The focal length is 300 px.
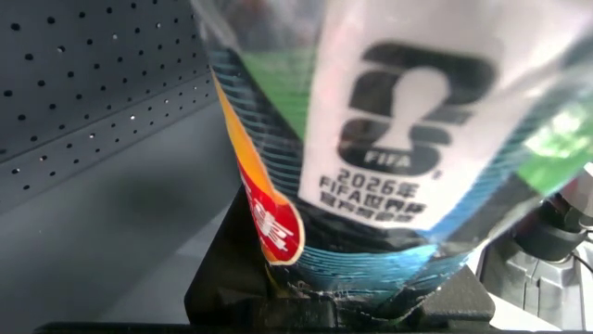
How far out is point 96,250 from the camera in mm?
288

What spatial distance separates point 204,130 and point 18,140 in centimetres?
20.7

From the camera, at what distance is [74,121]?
294 millimetres

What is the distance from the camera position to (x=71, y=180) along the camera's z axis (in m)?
0.33

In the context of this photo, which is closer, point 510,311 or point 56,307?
point 56,307

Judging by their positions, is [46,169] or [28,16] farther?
[46,169]

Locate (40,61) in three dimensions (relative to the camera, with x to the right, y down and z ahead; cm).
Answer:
(-20.2, -8.4, 24.1)

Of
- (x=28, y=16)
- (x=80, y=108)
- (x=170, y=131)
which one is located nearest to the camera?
(x=28, y=16)

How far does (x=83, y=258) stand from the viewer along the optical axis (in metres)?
0.28

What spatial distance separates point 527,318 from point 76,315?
56.0 centimetres

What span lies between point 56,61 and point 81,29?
1.33 inches

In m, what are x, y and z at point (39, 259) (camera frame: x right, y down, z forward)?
(-0.229, 0.081, 0.271)

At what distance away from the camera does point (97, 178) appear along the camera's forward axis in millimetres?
340

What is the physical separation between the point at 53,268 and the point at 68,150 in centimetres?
11.3

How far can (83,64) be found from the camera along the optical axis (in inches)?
10.70

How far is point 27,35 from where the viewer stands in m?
0.23

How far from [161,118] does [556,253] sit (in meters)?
0.64

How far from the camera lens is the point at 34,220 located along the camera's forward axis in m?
0.29

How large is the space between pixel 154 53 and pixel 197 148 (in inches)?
4.97

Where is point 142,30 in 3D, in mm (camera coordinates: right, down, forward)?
(-155, -138, 307)

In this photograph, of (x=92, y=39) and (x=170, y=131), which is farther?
(x=170, y=131)

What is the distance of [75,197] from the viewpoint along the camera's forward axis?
1.045 feet

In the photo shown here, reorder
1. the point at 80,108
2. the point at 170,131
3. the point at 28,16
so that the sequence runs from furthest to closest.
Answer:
the point at 170,131 → the point at 80,108 → the point at 28,16
